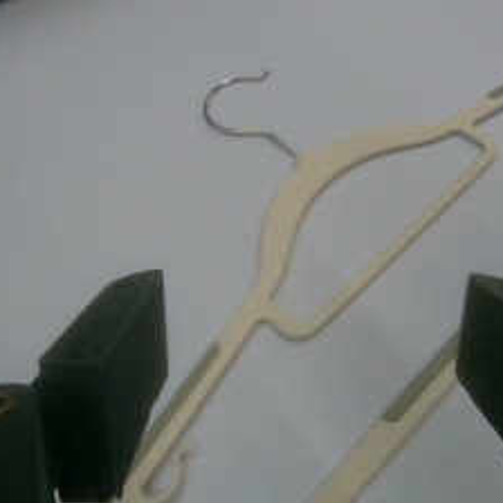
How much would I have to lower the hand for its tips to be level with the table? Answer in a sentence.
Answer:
The fingertips are 10.3 cm off the table.
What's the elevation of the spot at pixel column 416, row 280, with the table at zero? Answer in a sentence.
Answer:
The spot at pixel column 416, row 280 is 0.0 cm above the table.
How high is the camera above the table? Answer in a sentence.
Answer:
The camera is 20.6 cm above the table.
